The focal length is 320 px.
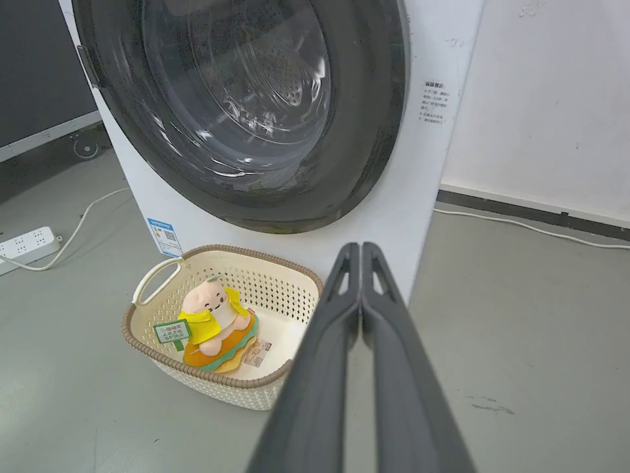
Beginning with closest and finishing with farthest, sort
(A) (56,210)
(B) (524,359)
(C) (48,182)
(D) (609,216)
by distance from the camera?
(B) (524,359), (D) (609,216), (A) (56,210), (C) (48,182)

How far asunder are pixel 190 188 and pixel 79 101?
96.5cm

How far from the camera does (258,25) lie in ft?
1.506

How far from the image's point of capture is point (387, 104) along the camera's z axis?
34.4 cm

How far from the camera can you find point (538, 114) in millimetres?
764

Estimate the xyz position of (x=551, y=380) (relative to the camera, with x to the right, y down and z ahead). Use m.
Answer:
(0.457, 0.281, 0.571)

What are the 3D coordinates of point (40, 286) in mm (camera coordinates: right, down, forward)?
(-652, 118, 827)

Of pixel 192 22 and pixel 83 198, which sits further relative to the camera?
pixel 83 198

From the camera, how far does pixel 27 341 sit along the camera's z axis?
2.324 feet

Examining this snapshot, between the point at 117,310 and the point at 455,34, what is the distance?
814 millimetres

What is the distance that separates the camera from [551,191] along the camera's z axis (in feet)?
2.827

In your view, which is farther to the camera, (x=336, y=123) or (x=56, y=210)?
(x=56, y=210)

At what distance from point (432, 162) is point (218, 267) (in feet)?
1.557

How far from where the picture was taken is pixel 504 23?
686 millimetres

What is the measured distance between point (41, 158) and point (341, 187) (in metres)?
1.462

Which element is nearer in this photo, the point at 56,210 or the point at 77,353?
the point at 77,353

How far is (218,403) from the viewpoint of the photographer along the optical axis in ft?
1.920

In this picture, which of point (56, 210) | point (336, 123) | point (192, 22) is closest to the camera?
point (336, 123)

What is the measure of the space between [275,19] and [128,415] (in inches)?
26.31

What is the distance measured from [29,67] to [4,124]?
0.619 ft

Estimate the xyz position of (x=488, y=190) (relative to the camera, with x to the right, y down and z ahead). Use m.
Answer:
(0.535, -0.142, 0.941)

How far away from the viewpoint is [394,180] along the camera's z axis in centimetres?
44.8

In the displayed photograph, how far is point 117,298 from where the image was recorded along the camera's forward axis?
78.3cm
